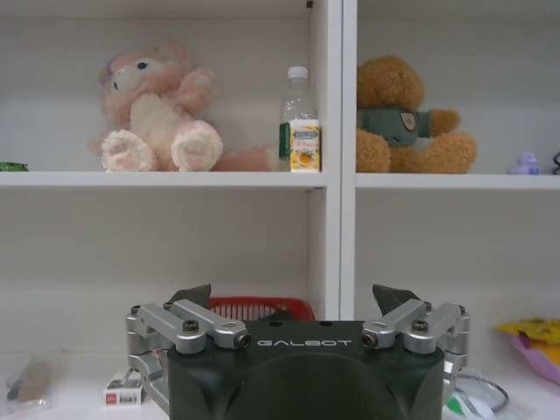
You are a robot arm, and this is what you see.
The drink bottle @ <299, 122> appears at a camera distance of 49 centimeters.
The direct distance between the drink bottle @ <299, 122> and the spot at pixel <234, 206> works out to 25 centimeters.
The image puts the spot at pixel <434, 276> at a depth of 70 centimeters.
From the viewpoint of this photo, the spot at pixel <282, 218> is 69 centimeters away.
